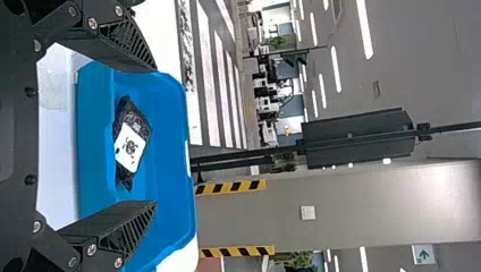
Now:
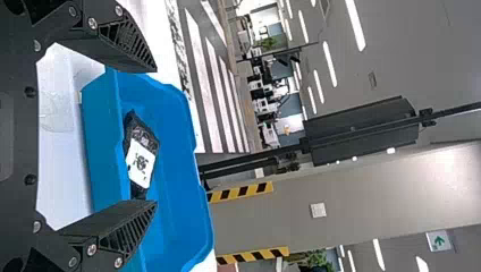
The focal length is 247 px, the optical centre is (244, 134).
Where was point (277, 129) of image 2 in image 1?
[277, 129]
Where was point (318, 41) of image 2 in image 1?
[326, 45]
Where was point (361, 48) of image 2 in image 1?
[368, 56]
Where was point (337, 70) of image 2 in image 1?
[342, 76]
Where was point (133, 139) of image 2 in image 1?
[125, 124]
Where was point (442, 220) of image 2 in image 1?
[430, 234]
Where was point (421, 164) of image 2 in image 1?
[415, 178]
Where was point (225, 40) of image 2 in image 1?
[234, 35]
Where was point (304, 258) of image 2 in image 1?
[291, 259]
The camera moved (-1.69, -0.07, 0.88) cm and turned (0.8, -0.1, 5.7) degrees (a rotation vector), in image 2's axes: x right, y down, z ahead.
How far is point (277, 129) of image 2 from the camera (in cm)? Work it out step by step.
In image 1: (277, 129)
Lens distortion: small
Without the rotation = (277, 129) rotated by (-0.8, 0.1, -5.7) degrees = (277, 129)
Disparity in x = 277 - 277 = 0 px, too small to triangulate
Estimated depth ~ 890.2 cm
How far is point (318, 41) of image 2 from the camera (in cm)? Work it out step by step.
In image 1: (326, 45)
Lens distortion: small
Without the rotation = (326, 45) rotated by (-0.8, 0.1, -5.7) degrees = (317, 41)
Disparity in x = 317 - 318 = -1 px, too small to triangulate
Estimated depth ~ 697.1 cm
